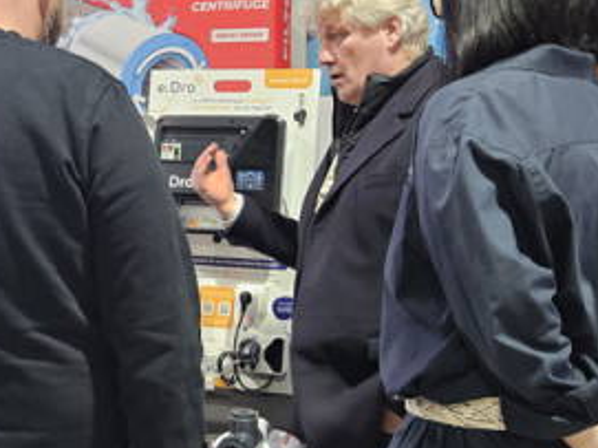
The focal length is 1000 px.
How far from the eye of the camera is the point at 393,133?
6.55ft

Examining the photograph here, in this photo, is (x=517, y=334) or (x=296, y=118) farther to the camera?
(x=296, y=118)

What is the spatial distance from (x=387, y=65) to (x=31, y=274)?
128 centimetres

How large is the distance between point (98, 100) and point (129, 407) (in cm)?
38

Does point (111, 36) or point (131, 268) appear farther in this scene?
point (111, 36)

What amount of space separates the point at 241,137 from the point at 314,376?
1.04m

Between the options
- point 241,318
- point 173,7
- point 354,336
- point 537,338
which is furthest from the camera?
point 173,7

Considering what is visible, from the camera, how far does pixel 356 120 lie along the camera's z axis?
7.00 ft

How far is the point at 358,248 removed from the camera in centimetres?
196

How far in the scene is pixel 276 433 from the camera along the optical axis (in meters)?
2.35

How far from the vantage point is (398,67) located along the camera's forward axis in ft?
7.50

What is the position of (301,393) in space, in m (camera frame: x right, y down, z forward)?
(0.00, 0.34, 2.03)

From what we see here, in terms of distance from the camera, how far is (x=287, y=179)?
2857 mm

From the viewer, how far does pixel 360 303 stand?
1.95m

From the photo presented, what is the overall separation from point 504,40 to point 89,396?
2.32ft

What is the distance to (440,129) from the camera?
4.17 feet

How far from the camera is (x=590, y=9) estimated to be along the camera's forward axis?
1.39m

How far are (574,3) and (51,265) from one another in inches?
29.6

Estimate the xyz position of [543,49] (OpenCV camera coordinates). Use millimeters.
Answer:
(306, -220, 1338)

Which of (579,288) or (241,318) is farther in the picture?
(241,318)

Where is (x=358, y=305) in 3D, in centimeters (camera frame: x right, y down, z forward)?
(11, 16, 195)

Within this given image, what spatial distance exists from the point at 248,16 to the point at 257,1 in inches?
2.4

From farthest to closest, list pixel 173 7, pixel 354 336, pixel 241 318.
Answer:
pixel 173 7 → pixel 241 318 → pixel 354 336
